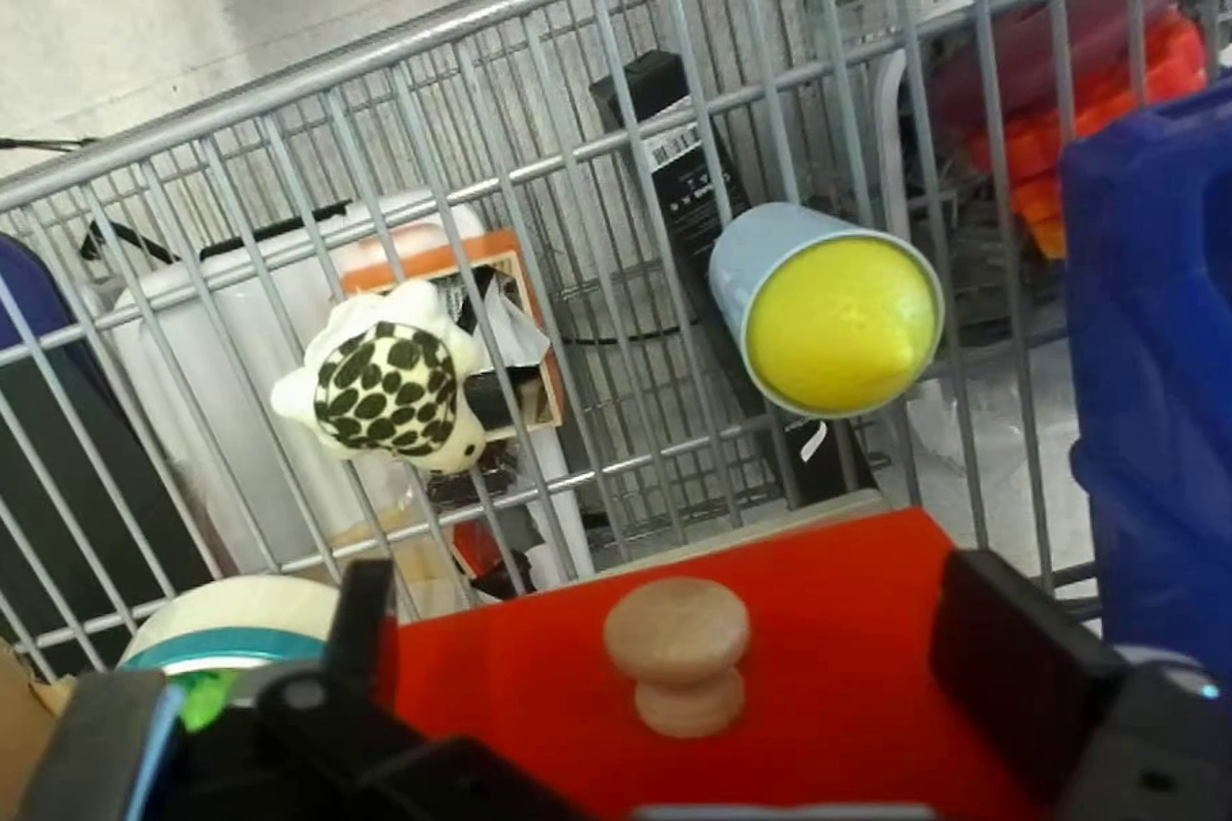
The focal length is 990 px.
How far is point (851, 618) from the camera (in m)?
0.176
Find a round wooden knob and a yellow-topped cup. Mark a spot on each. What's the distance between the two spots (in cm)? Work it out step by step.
Round wooden knob: at (678, 650), depth ≈ 16.2 cm
Yellow-topped cup: at (831, 310), depth ≈ 23.6 cm
Gap in the image plane ≈ 8.5 cm
Depth gap = 23.6 − 16.2 = 7.4 cm
Total distance = √(gap in the image plane² + depth gap²) = √(8.5² + 7.4²) = 11.3 cm
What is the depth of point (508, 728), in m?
0.177
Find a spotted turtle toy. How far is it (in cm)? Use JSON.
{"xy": [391, 380], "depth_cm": 29.4}
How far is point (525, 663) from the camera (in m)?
0.194
